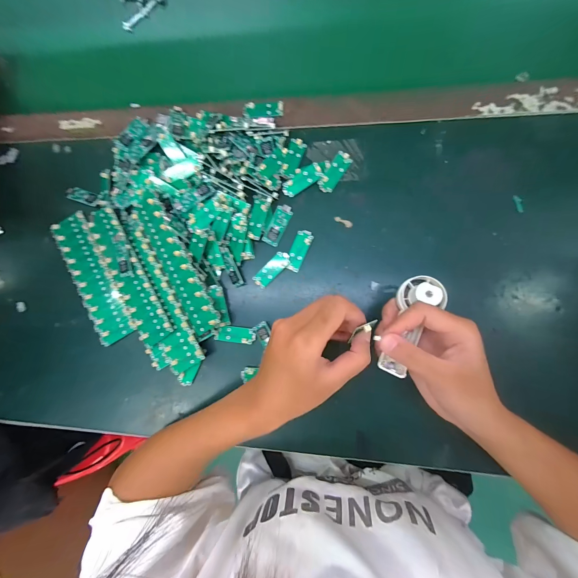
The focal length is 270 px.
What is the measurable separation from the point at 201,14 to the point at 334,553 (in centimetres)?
67.8

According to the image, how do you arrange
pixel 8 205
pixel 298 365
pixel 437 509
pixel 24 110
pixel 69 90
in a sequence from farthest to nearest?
pixel 69 90 > pixel 24 110 > pixel 8 205 > pixel 437 509 > pixel 298 365

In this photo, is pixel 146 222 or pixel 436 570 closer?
pixel 436 570

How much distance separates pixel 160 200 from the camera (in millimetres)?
334

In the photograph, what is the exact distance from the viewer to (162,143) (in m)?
0.35

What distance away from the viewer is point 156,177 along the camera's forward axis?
342 millimetres

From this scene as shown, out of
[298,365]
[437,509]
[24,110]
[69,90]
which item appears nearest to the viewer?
[298,365]

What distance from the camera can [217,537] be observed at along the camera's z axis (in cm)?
26.0

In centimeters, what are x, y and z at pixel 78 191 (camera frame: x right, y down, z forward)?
(-28.8, -13.4, 37.0)

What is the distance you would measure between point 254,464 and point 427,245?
0.40 metres

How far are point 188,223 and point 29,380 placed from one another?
35.3 centimetres

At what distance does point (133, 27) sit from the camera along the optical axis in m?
0.40

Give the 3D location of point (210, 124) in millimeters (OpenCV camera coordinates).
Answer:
(-100, -209, 344)

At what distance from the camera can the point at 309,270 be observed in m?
0.33

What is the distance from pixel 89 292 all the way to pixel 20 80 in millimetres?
452

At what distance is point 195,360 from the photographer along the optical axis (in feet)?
1.07

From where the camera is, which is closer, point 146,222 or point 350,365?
point 350,365

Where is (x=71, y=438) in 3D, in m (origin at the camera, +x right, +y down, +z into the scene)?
(-0.434, 0.298, 0.540)

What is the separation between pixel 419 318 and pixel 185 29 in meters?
0.53

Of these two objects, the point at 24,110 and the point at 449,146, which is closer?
the point at 449,146

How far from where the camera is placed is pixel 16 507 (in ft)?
1.63

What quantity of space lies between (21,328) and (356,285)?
470mm

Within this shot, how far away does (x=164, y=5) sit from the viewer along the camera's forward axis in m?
0.40
